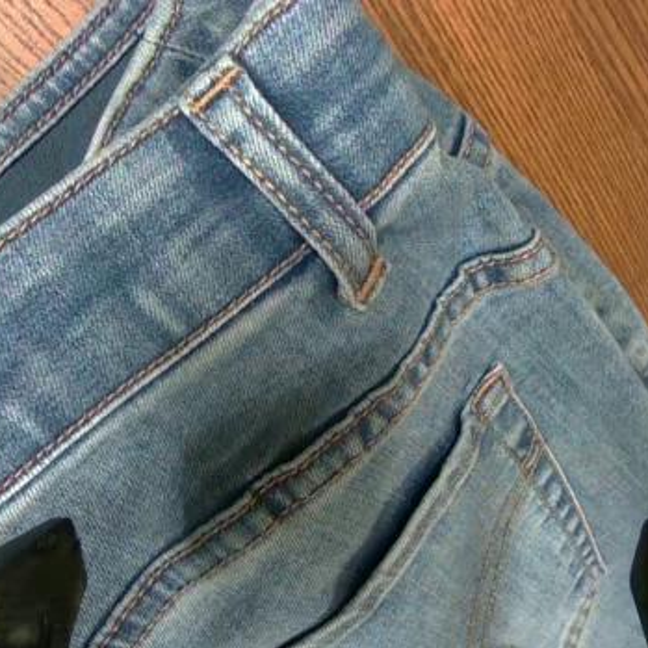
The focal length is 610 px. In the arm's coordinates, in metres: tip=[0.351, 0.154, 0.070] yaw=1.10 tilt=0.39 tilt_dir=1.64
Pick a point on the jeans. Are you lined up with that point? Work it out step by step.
Jeans: at (233, 327)
Where the gripper would land: (266, 387)
Error right in the picture ≈ -0.009 m
Error up in the picture ≈ 0.018 m
Picture right, in the arm's axes = (cos(yaw), sin(yaw)) = (cos(1.10), sin(1.10)) = (0.454, 0.891)
Picture up, in the arm's axes = (-sin(yaw), cos(yaw)) = (-0.891, 0.454)
Move = error right × picture right + error up × picture up = -0.009 × (0.454, 0.891) + 0.018 × (-0.891, 0.454) = (-0.020, 0.000) m
New position = tip + move = (0.351, 0.154) + (-0.020, 0.000) = (0.331, 0.154) m
Distance to move = √((-0.020)² + 0.000²) = 0.02000 m
Lined up (within 0.02 m)? 0.02000 ≥ 0.02, so no
